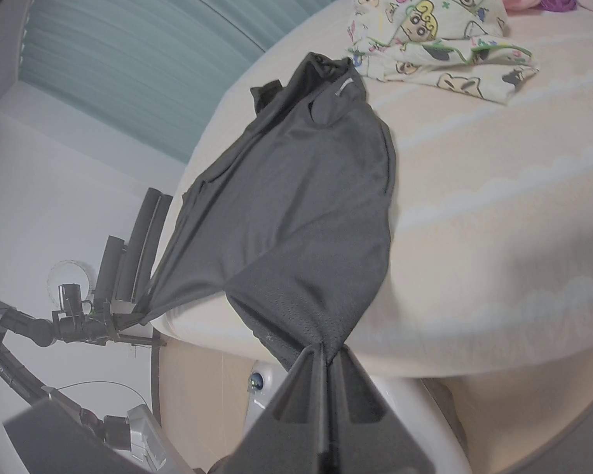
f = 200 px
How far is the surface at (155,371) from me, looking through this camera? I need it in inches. That's 66.0 in.
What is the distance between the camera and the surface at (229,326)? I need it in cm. Depth: 23.9 cm.
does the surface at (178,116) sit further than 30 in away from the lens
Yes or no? Yes.
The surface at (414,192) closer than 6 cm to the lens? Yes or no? No.
